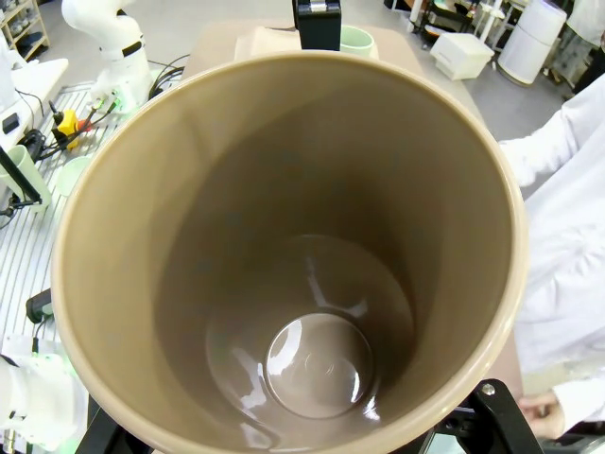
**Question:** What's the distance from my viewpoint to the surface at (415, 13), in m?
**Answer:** Roughly 2.468 m from the viewpoint.

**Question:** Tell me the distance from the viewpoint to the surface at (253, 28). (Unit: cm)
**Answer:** Close to 81.9 cm.

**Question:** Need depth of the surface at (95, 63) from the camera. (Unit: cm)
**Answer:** 210.1 cm.

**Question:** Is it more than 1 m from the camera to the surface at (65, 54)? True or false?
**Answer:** true

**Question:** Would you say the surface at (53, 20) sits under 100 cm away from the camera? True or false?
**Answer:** false

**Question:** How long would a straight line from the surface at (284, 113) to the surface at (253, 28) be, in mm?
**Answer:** About 886 mm apart.

